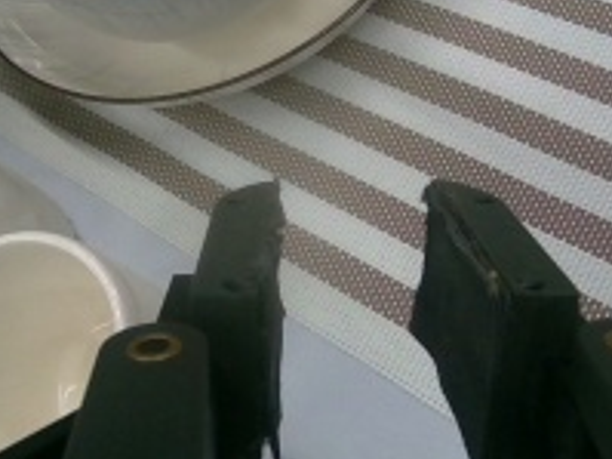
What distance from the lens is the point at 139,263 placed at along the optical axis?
22.5 centimetres

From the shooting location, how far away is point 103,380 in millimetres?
66

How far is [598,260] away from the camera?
0.192 m

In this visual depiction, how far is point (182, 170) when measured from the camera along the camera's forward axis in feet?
0.761

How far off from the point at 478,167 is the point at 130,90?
0.114m

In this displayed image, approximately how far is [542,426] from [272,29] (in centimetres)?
18.6

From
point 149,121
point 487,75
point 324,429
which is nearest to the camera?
point 324,429

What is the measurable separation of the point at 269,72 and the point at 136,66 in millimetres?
61

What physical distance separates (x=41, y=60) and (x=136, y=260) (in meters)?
0.081

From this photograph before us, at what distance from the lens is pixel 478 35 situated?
0.222 metres

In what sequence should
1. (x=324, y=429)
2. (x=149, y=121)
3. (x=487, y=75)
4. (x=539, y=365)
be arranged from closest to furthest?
(x=539, y=365), (x=324, y=429), (x=487, y=75), (x=149, y=121)

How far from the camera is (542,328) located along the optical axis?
7.5 centimetres

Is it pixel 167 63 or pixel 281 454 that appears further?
pixel 167 63

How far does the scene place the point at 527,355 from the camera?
76 millimetres

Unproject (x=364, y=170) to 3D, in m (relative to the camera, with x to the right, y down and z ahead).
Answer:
(0.019, -0.019, 0.217)

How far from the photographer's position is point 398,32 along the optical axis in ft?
0.752

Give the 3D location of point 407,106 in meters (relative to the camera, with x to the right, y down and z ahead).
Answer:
(0.033, -0.041, 0.220)

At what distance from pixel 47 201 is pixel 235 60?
0.081m

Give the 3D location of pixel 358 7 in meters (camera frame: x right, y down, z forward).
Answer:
(0.016, -0.067, 0.200)

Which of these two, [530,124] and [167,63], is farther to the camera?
[167,63]

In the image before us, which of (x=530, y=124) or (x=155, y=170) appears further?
(x=155, y=170)

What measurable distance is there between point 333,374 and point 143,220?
3.33 inches

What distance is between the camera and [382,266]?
20.5cm
